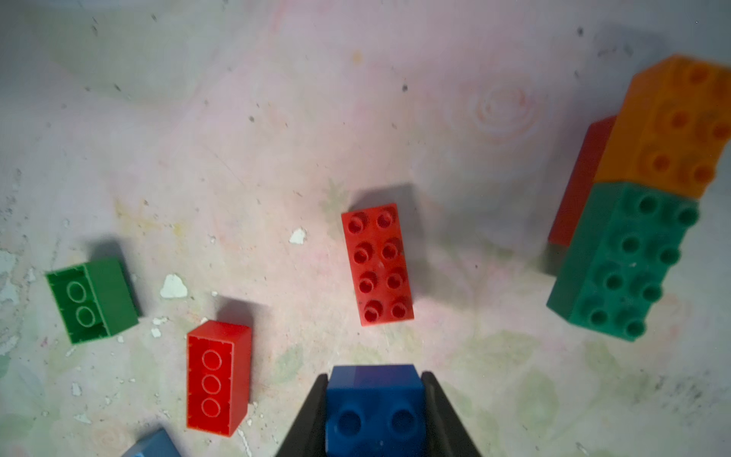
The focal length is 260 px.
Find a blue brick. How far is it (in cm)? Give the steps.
Location: (377, 410)
Opposite edges: (326, 411), (425, 411)
Size in the image = 425 − 326 = 99 px
True size ≈ 3.0 cm
Depth = focal length × true size / size in the image = 260 × 3.0 / 99 = 7.9 cm
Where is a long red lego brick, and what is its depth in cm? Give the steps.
Location: (374, 242)
Opposite edges: (368, 208), (388, 321)
Size in the image = √((388 − 368)² + (321 − 208)²) = 115 px
True size ≈ 6.3 cm
Depth = focal length × true size / size in the image = 260 × 6.3 / 115 = 14.2 cm
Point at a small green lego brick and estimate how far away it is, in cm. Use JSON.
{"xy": [636, 221], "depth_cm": 11.3}
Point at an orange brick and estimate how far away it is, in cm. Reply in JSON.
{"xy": [671, 132], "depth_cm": 10.8}
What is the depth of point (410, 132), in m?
0.155
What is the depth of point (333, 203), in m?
0.166
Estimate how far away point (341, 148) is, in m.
0.160
